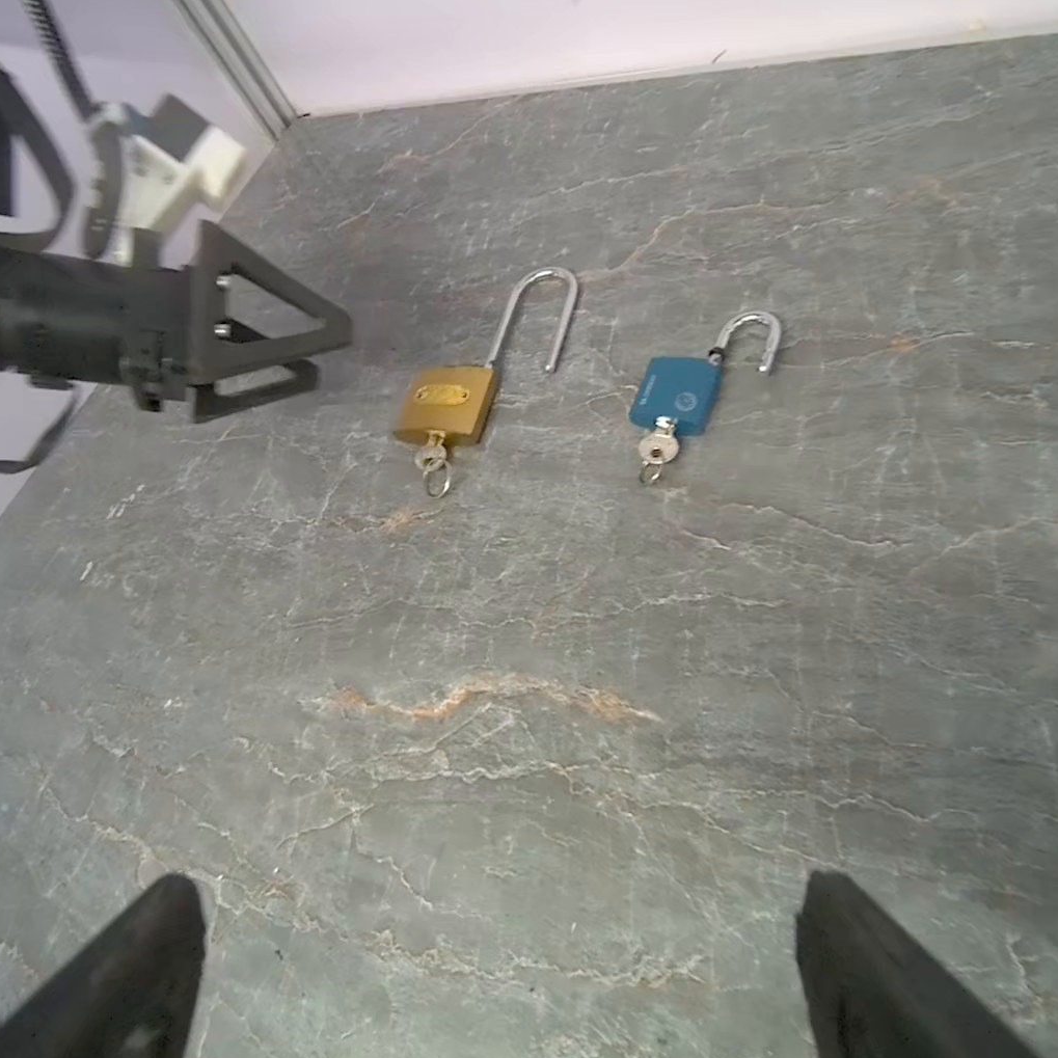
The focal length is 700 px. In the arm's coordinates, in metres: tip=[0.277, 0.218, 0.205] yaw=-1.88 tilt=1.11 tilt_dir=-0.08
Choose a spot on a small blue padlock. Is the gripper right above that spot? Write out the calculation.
Small blue padlock: at (678, 389)
Where the gripper would land: (725, 977)
Offset right in the picture: about 0.024 m (measured in the arm's xy plane; from this camera angle, the point appears left of the landing spot)
Offset up in the picture: about 0.233 m
Picture right, in the arm's axes = (cos(yaw), sin(yaw)) = (cos(-1.88), sin(-1.88)) = (-0.304, -0.953)
Picture up, in the arm's axes = (-sin(yaw), cos(yaw)) = (0.953, -0.304)
Move = offset right * picture right + offset up * picture up = 0.024 * (-0.304, -0.953) + 0.233 * (0.953, -0.304) = (0.215, -0.094) m
Goal = tip + move = (0.277, 0.218) + (0.215, -0.094) = (0.492, 0.124) m
Length of the move = sqrt(0.215^2 + (-0.094)^2) = 0.235 m
Lined up (within 0.02 m)? 0.235 >= 0.02, so no
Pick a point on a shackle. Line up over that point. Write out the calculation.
Shackle: at (553, 272)
Where the gripper would land: (725, 977)
Offset right in the picture: about -0.039 m
Offset up in the picture: about 0.363 m
Picture right, in the arm's axes = (cos(yaw), sin(yaw)) = (cos(-1.88), sin(-1.88)) = (-0.304, -0.953)
Picture up, in the arm's axes = (-sin(yaw), cos(yaw)) = (0.953, -0.304)
Move = offset right * picture right + offset up * picture up = -0.039 * (-0.304, -0.953) + 0.363 * (0.953, -0.304) = (0.358, -0.073) m
Goal = tip + move = (0.277, 0.218) + (0.358, -0.073) = (0.635, 0.145) m
Length of the move = sqrt(0.358^2 + (-0.073)^2) = 0.365 m
Already lined up (within 0.02 m)? 0.365 >= 0.02, so no
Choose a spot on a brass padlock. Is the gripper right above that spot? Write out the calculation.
Brass padlock: at (450, 398)
Where the gripper would land: (725, 977)
Offset right in the picture: about -0.106 m
Offset up in the picture: about 0.278 m
Picture right, in the arm's axes = (cos(yaw), sin(yaw)) = (cos(-1.88), sin(-1.88)) = (-0.304, -0.953)
Picture up, in the arm's axes = (-sin(yaw), cos(yaw)) = (0.953, -0.304)
Move = offset right * picture right + offset up * picture up = -0.106 * (-0.304, -0.953) + 0.278 * (0.953, -0.304) = (0.297, 0.017) m
Goal = tip + move = (0.277, 0.218) + (0.297, 0.017) = (0.574, 0.235) m
Length of the move = sqrt(0.297^2 + 0.017^2) = 0.297 m
Lined up (within 0.02 m)? 0.297 >= 0.02, so no
